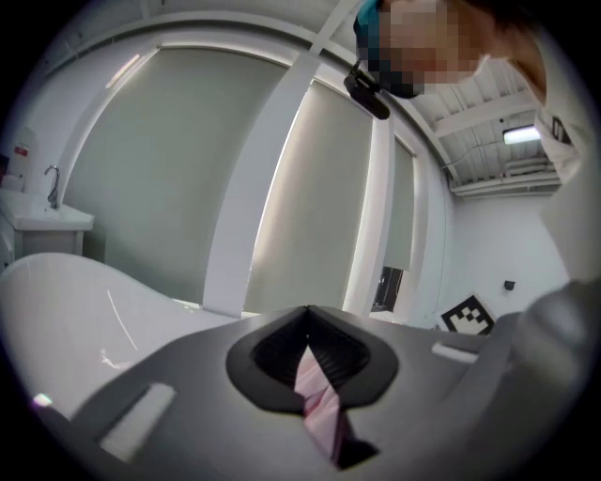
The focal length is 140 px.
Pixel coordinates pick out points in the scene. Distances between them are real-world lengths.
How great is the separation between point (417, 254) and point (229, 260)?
6.028 ft

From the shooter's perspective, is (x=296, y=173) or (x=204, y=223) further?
(x=296, y=173)

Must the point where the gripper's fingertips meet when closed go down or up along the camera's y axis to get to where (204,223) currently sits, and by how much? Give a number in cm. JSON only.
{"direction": "up", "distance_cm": 13.9}

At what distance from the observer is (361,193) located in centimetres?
114.0

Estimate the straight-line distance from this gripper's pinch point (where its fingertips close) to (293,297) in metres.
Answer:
0.903

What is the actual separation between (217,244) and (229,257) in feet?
0.283

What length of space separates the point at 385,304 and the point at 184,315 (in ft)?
6.367

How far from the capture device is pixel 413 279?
1.353 metres

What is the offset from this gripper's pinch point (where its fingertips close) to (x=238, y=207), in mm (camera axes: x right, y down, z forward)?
(-326, -206, 538)

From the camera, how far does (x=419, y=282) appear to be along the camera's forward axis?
1.290 meters

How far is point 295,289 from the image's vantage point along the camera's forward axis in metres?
0.940

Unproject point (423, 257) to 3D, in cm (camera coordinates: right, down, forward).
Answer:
(135.2, 22.3, 131.4)

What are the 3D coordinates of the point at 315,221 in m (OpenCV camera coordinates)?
(0.086, -0.120, 0.982)

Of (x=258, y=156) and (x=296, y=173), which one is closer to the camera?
(x=258, y=156)

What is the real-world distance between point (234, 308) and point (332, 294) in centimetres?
72.6

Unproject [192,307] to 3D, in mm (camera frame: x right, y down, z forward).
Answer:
(-544, 341, 546)

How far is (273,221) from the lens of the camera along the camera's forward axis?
87.1 centimetres

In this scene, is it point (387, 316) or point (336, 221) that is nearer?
point (336, 221)

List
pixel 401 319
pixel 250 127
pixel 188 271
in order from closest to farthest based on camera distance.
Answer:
pixel 188 271, pixel 250 127, pixel 401 319

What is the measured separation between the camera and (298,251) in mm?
939

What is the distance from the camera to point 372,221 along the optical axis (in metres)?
1.061

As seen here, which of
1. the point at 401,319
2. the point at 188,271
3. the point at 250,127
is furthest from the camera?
the point at 401,319

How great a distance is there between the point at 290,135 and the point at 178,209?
0.876 m

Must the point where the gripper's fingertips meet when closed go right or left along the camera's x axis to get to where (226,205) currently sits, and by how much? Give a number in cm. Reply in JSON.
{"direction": "left", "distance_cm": 38.0}

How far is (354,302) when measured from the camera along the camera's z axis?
3.336 ft

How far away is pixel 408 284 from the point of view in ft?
4.533

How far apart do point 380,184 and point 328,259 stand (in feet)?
2.504
